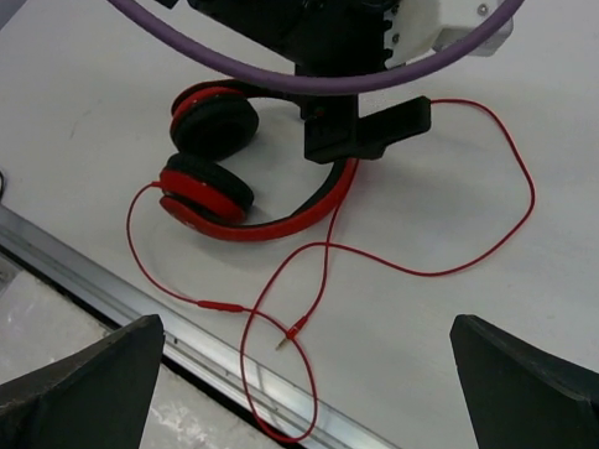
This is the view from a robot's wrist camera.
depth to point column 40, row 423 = 0.081m
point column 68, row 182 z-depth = 0.574m
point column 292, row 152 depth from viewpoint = 0.510m
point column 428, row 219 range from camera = 0.441m
